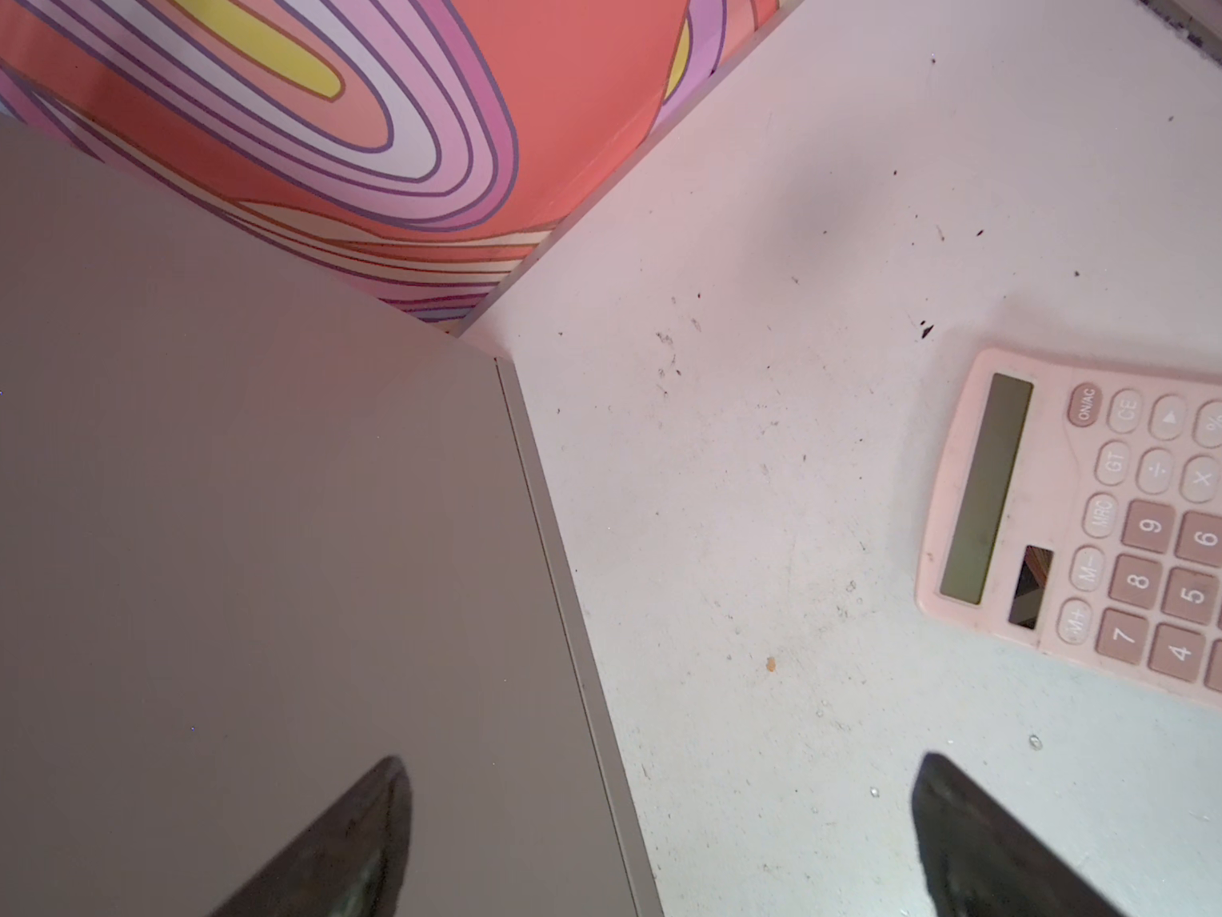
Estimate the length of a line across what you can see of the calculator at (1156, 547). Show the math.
Actual size ≈ 11.9 cm
Opposite edges: (1128, 678), (1195, 376)
Apparent size = sqrt((1195 - 1128)^2 + (678 - 376)^2) = 309 px
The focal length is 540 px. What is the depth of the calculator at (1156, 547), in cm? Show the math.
Distance from the camera = focal length * actual size / apparent size = 540 * 11.9 / 309 = 20.8 cm
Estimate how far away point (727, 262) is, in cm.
38.5
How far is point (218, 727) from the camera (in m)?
0.199
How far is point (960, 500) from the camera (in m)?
0.243
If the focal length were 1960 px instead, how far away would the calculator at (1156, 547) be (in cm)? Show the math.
Distance from the camera = focal length * actual size / apparent size = 1960 * 11.9 / 309 = 75.5 cm
